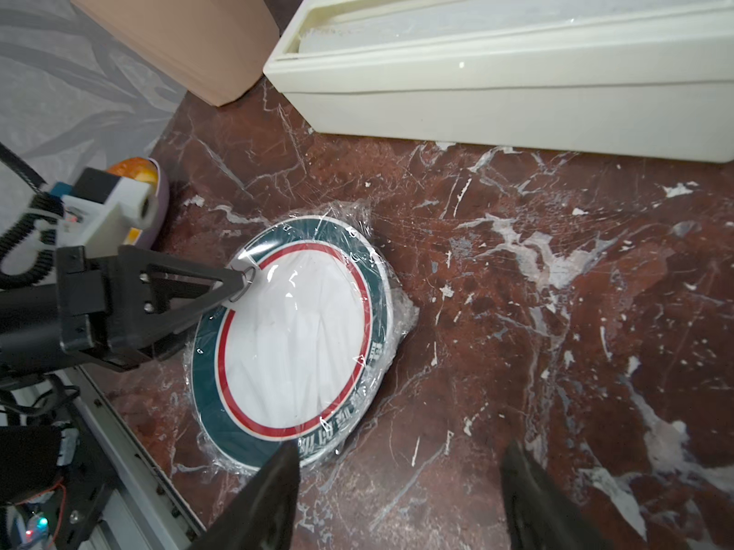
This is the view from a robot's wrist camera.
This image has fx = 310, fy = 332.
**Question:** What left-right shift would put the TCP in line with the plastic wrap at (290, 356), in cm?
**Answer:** 8.7 left

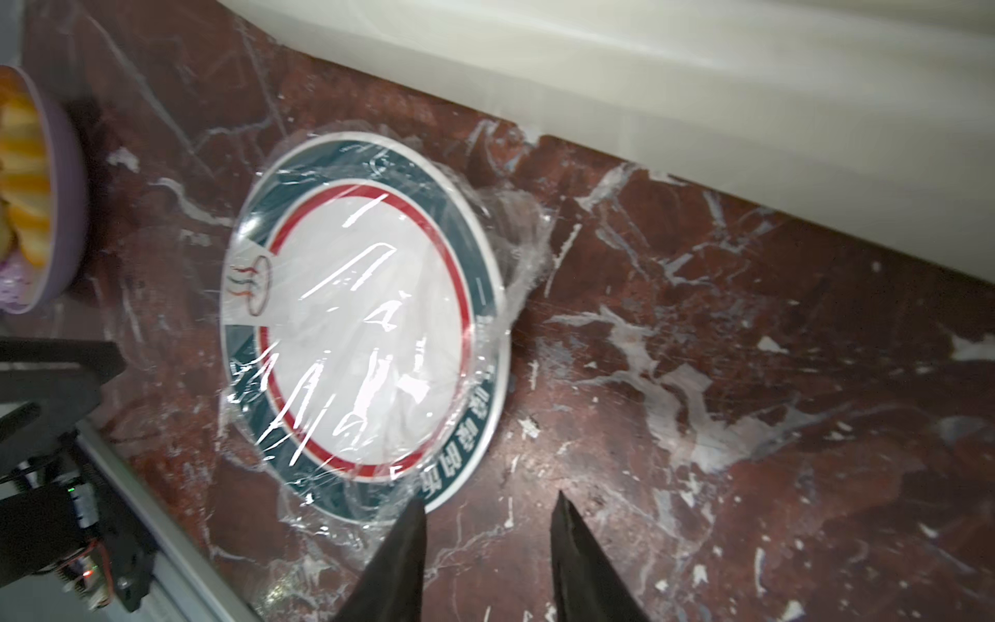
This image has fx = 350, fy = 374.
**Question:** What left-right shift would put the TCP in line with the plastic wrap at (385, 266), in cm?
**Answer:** 5.3 left

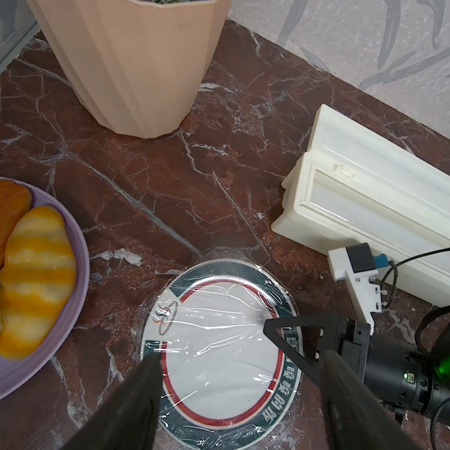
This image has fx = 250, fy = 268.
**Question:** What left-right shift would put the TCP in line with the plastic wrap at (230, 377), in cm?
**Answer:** 1.1 left

